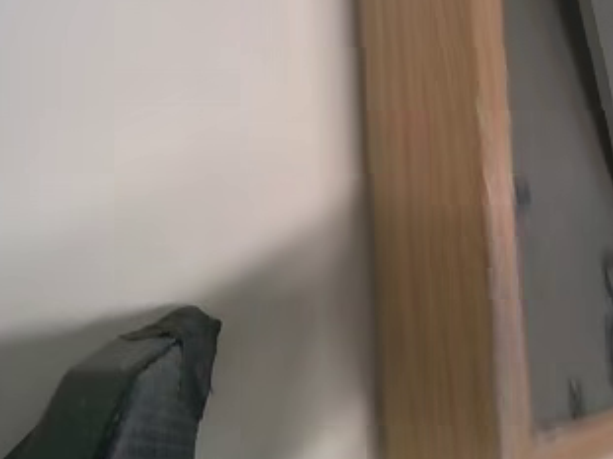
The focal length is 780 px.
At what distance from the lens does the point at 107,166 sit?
101 mm

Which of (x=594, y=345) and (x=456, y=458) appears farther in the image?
(x=594, y=345)

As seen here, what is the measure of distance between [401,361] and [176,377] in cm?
5.2

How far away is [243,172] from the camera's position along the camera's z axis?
120mm

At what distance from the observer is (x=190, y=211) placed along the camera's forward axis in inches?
4.34

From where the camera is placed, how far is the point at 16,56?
0.094 meters

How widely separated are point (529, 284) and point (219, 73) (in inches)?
2.40

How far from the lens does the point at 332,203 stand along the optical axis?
0.134 m

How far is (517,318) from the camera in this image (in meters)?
0.124

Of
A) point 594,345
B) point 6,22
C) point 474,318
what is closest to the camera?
point 6,22

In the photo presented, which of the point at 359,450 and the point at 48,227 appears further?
the point at 359,450

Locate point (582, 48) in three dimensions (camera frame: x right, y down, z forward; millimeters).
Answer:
(56, -37, 156)

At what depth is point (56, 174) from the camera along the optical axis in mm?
96

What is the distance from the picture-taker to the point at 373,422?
0.452 feet

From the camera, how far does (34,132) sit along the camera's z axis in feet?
0.310

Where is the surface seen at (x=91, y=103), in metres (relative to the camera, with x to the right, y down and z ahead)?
(-0.027, -0.016, 0.100)

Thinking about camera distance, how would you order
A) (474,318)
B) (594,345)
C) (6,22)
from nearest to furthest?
(6,22) < (474,318) < (594,345)

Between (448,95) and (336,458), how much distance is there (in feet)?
0.207

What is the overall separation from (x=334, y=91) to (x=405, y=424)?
0.193 ft

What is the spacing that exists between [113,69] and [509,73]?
0.065 meters

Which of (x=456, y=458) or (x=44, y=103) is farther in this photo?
(x=456, y=458)

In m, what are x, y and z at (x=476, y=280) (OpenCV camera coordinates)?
(0.027, 0.008, 0.121)

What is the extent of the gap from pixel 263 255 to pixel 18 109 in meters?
0.042
